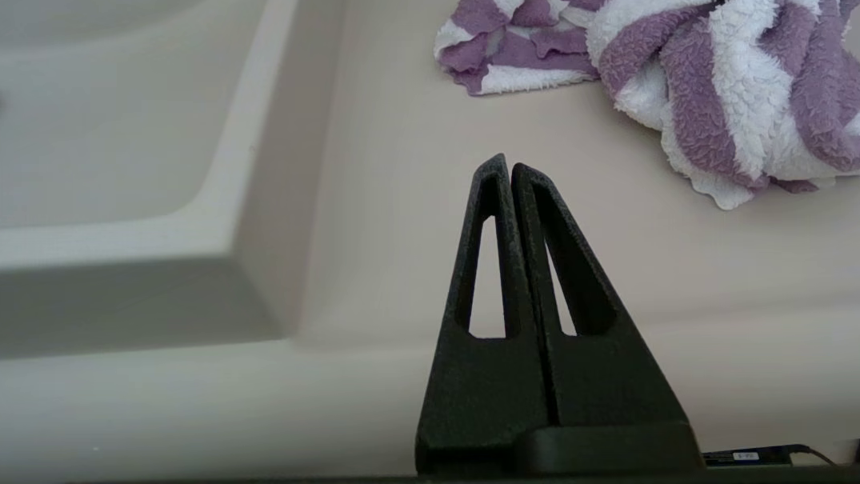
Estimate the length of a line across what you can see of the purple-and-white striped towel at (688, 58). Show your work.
Physical size ≈ 18.9 cm
Edge pixels: (440, 62), (853, 56)
Apparent size = √((853 - 440)² + (62 - 56)²) = 413 px
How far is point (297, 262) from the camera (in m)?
0.21
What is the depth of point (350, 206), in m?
0.24
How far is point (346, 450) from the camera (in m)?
0.18
